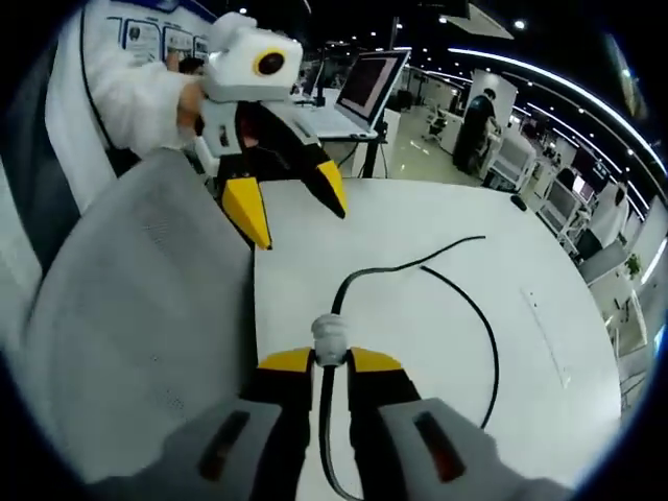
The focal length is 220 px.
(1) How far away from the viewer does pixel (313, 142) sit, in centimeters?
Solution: about 17 centimeters
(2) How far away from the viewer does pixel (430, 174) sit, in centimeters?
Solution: about 259 centimeters
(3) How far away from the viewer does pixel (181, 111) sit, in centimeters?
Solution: about 15 centimeters
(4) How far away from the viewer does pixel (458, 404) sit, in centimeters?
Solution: about 22 centimeters
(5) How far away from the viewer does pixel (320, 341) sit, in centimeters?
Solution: about 12 centimeters
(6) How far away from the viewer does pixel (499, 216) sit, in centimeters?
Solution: about 61 centimeters
